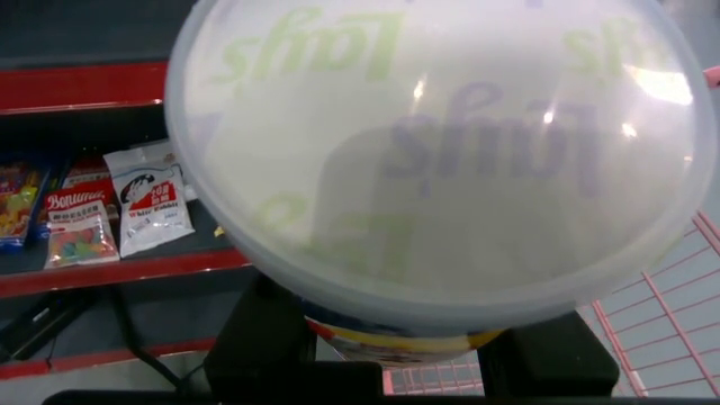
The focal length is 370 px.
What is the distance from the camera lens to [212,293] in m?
1.070

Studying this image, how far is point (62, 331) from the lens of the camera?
3.345 ft

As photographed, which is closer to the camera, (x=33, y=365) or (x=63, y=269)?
(x=63, y=269)

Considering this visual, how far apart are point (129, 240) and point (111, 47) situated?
1.457 ft

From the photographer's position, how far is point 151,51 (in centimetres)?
37.1

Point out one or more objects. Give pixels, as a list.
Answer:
- clear-lidded can (439, 158)

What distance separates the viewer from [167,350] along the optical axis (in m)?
1.018

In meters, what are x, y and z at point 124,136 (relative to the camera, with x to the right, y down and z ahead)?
(-0.514, -0.155, 0.827)

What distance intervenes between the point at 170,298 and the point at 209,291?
0.363 feet

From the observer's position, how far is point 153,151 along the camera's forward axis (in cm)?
77.0

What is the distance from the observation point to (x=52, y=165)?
782 mm

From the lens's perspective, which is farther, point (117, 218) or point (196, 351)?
point (196, 351)

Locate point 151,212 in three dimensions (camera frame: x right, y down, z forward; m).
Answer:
(-0.396, 0.011, 0.722)

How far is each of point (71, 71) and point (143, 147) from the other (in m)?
0.431

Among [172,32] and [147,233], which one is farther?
[147,233]

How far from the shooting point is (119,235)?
72.1cm

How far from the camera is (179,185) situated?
29.11 inches

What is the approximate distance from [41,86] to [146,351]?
0.865 meters
